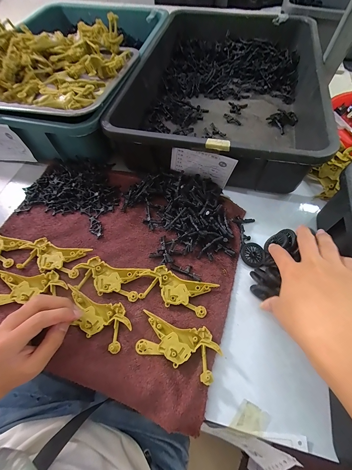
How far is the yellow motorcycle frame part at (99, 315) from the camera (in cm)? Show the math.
Endpoints: (68, 286), (131, 328)
True span: about 10.1 cm
Apparent span = sqrt((131 - 68)^2 + (328 - 286)^2) = 76 px
Focal length: about 210 px
Distance = focal length * true span / apparent span = 210 * 10.1 / 76 = 27.9 cm
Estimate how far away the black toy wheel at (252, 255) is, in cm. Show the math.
Endpoints: (252, 242), (252, 268)
True span: about 3.9 cm
Apparent span = 268 - 242 = 26 px
Distance = focal length * true span / apparent span = 210 * 3.9 / 26 = 31.5 cm
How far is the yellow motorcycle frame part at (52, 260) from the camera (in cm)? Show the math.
Endpoints: (22, 263), (78, 276)
True span: about 8.8 cm
Apparent span = sqrt((78 - 22)^2 + (276 - 263)^2) = 57 px
Distance = focal length * true span / apparent span = 210 * 8.8 / 57 = 32.4 cm
